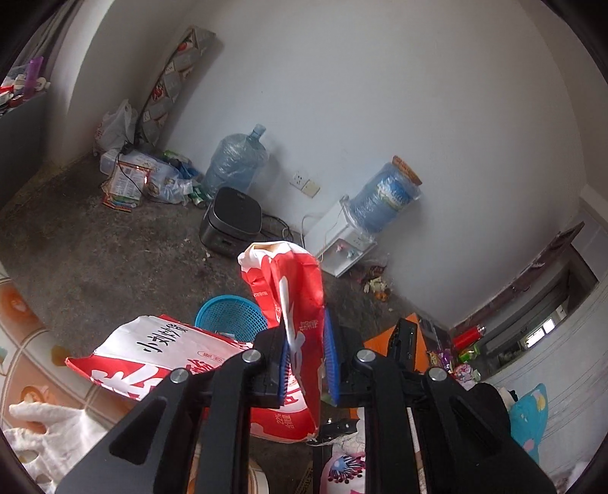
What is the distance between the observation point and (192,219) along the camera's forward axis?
3.311ft

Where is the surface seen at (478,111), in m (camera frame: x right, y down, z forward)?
(1.114, -0.928, 0.947)

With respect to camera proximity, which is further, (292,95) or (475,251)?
(475,251)

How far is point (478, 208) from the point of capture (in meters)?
1.409

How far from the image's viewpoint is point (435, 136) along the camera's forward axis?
1108 millimetres

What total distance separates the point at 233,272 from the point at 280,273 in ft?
3.097

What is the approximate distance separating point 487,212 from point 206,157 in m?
2.071

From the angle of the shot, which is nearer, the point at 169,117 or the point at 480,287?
the point at 169,117

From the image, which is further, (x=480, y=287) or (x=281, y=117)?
(x=480, y=287)

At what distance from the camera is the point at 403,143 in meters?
1.157

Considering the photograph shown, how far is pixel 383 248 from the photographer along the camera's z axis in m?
1.651

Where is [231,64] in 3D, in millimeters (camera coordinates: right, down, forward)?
(-370, -992, 853)

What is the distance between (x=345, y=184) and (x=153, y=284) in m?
1.141

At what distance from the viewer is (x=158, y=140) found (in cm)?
108.8

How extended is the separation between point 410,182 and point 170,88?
1320 millimetres

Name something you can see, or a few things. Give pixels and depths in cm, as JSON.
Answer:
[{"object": "red bag", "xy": [289, 304], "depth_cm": 9.7}]

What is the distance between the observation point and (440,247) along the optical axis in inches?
64.68

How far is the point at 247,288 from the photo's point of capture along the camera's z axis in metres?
0.983
